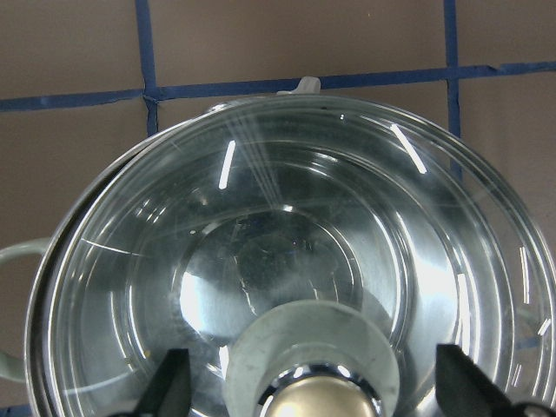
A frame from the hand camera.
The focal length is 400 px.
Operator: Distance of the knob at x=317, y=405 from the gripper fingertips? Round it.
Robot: 0.03 m
